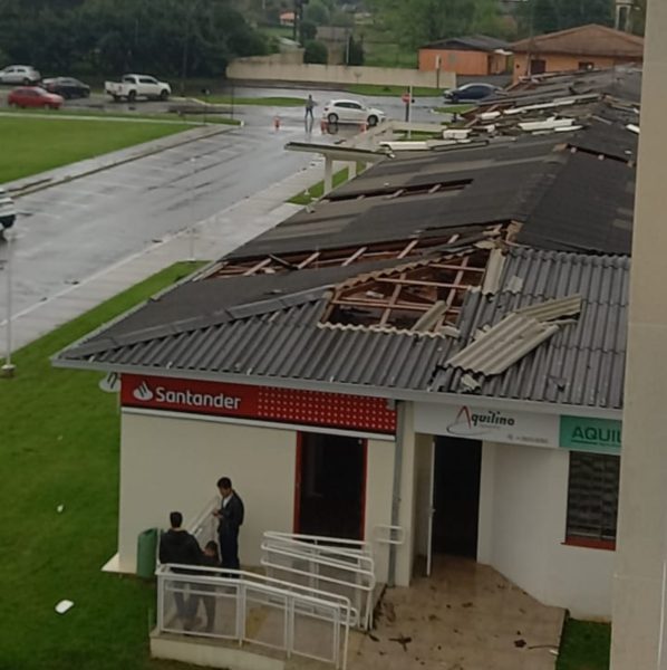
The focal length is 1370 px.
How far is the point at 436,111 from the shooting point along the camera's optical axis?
7506cm

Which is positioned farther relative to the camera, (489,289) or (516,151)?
(516,151)

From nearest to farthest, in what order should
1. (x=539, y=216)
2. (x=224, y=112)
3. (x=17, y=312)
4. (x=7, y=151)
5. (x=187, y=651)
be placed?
(x=187, y=651) < (x=539, y=216) < (x=17, y=312) < (x=7, y=151) < (x=224, y=112)

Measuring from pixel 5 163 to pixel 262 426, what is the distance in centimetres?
3995

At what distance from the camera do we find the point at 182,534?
44.6 feet

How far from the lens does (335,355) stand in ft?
47.6

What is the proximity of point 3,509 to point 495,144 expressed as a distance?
16841 millimetres

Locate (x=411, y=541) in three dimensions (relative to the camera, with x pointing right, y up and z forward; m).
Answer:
(0.82, -2.19, 14.54)

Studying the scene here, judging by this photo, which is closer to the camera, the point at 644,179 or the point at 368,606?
the point at 644,179

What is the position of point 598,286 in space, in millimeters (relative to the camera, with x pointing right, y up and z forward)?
(3083, 565, 15922)

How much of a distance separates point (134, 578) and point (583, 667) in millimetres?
5087

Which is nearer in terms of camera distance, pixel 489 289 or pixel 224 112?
pixel 489 289

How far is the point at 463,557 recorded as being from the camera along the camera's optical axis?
15.3 meters

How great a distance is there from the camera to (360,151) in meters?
34.6

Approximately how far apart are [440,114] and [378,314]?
57.7 m

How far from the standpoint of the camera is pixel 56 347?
2519 centimetres

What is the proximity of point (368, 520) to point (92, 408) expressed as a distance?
28.0 feet

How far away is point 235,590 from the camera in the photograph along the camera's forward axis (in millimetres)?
13211

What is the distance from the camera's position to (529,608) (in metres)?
14.3

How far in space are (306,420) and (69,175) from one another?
37197 millimetres

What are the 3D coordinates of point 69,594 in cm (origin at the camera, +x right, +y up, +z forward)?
(-288, -283, 1491)

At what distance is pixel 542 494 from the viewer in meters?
14.2

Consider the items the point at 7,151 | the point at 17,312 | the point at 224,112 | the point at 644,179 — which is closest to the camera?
the point at 644,179
